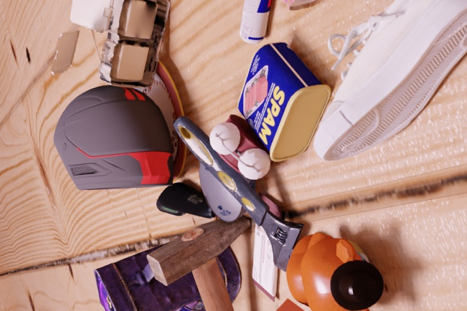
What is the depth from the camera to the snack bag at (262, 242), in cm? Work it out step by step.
Opposite edges: (270, 198), (264, 293)
True size across the view ≈ 13.7 cm
Size in pixels = √((270 − 264)² + (293 − 198)²) = 95 px
Focal length ≈ 660 px
Distance = focal length × true size / size in pixels = 660 × 13.7 / 95 = 95.2 cm
